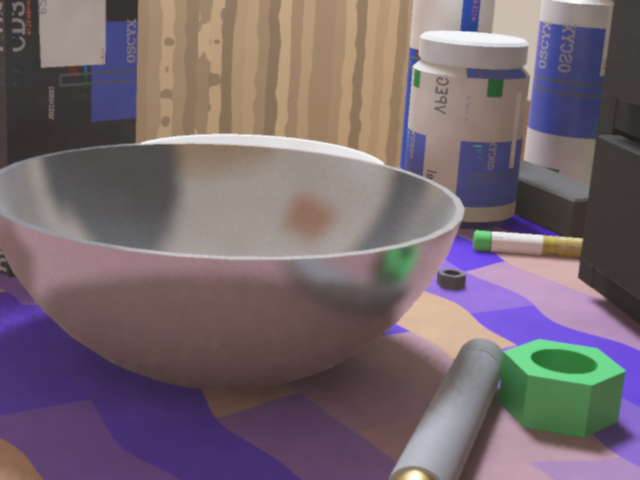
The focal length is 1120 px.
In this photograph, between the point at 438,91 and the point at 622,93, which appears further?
the point at 438,91

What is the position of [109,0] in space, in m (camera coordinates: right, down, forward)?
(-0.100, -0.114, 0.530)

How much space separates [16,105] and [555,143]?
0.393 meters

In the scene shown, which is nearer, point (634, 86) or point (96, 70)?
point (634, 86)

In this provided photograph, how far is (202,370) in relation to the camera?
0.388m

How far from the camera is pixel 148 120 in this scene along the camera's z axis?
103.7cm

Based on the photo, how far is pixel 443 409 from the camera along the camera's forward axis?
0.368 meters

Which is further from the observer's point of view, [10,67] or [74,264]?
[10,67]

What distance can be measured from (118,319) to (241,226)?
15.5 cm

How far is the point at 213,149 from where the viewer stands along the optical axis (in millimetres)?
523

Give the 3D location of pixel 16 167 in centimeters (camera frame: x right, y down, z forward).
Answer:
(-12.4, -3.0, 45.5)

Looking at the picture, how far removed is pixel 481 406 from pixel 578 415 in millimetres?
38

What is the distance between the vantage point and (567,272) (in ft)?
1.943

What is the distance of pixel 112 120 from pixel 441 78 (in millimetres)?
198

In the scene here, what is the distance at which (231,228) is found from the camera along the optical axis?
519 mm

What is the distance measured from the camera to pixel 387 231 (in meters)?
0.489

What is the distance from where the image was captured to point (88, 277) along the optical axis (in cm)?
36.4

